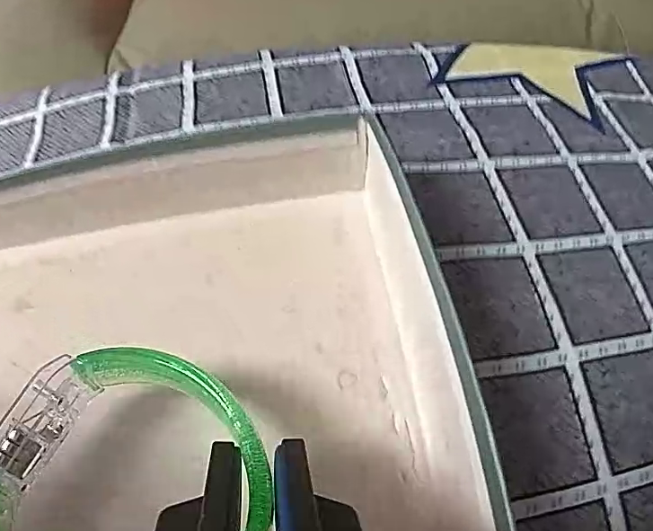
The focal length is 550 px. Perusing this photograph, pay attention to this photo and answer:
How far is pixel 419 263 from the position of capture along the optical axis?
0.146 meters

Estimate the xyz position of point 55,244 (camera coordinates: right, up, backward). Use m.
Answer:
(-0.099, 0.009, -0.187)

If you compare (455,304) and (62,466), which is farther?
(455,304)

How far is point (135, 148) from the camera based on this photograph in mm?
174

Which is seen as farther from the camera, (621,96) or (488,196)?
(621,96)

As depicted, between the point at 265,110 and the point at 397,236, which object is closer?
the point at 397,236

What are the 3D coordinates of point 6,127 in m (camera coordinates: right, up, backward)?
(-0.161, 0.075, -0.244)

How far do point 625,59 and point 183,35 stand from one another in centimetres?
38.2

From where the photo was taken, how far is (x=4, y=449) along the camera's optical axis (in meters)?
0.125

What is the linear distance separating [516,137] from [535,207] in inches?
1.64

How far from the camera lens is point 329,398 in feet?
0.498

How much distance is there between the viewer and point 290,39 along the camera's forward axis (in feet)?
1.513

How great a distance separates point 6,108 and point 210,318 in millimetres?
188

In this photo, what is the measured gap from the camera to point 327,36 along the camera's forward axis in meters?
0.462

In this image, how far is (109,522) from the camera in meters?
0.127

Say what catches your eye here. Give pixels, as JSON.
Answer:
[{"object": "green bangle", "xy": [169, 368]}]

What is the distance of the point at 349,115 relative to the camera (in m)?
0.177

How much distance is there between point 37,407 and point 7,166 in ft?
0.477
